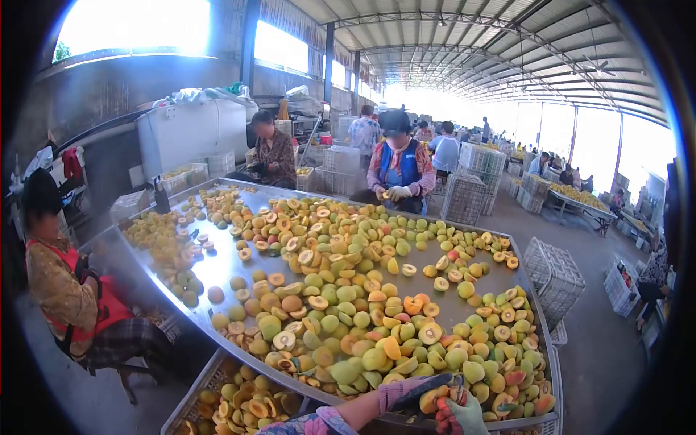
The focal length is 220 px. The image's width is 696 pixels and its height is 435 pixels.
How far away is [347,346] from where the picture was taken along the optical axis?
52.0 cm

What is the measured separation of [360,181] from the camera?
2.751 metres

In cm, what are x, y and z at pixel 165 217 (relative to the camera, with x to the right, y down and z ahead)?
(-114.2, 1.0, 109.7)

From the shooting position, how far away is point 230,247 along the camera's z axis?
966mm

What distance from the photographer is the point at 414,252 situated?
102.6 cm

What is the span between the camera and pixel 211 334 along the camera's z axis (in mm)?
481

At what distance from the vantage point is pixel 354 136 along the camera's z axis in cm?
312.2

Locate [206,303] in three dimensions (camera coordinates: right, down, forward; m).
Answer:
(-0.483, 0.310, 0.632)

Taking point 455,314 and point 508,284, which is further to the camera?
point 508,284

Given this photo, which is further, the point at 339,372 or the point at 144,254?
the point at 144,254

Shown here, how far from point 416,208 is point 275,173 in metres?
1.176

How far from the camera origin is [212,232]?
3.493 feet

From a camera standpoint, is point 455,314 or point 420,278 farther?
point 420,278

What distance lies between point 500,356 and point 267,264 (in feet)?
2.963

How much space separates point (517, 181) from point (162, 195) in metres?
5.134

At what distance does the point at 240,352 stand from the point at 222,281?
0.379 meters

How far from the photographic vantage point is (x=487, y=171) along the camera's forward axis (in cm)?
223.7

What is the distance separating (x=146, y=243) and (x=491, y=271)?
5.697 ft

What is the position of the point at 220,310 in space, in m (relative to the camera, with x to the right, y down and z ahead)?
(-0.410, 0.317, 0.616)

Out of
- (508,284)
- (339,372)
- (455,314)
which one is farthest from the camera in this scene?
(508,284)

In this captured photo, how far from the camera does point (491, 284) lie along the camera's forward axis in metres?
0.763

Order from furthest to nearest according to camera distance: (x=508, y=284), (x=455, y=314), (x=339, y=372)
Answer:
(x=508, y=284) → (x=455, y=314) → (x=339, y=372)

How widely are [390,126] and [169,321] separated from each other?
1592mm
